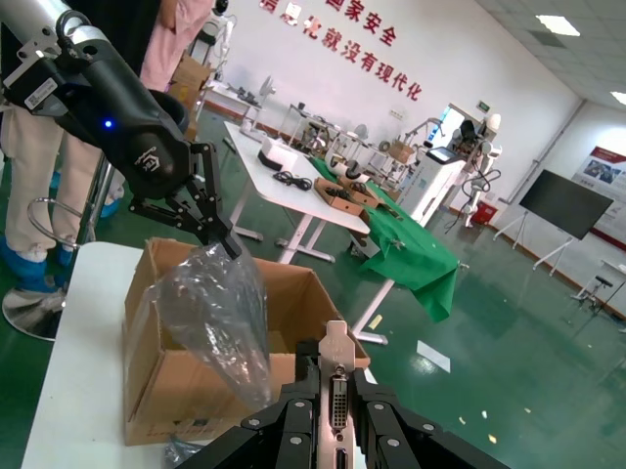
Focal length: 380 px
Could you tell me how far apart the spot at x=23, y=144 and the spot at x=422, y=129 really are?
~7.12 metres.

Along the viewing direction, how far away is the spot at x=249, y=340?
~0.35 metres.

How distant is the spot at x=433, y=88 from the spot at x=240, y=144?
~6.10 metres.

Compute the depth of the spot at x=422, y=129 in camera coordinates.
~7.45 metres.

whats closer to the camera the spot at x=520, y=438 or the spot at x=23, y=144
The spot at x=23, y=144.

Estimate the distance that separates the spot at x=249, y=340 and the spot at x=520, y=438.
~2.50 metres.

Find out if the spot at x=355, y=275 is farther than 4 metres from the camera
Nope.

